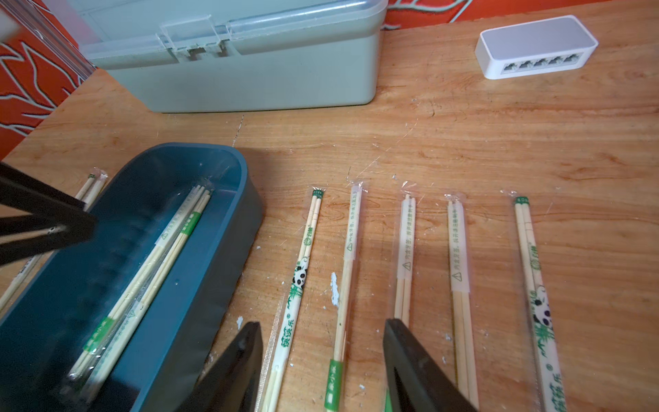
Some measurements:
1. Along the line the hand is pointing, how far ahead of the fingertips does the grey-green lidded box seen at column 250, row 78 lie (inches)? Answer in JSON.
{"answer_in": 11}
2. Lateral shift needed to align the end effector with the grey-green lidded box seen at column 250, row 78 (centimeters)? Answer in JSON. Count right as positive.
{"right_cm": -10}
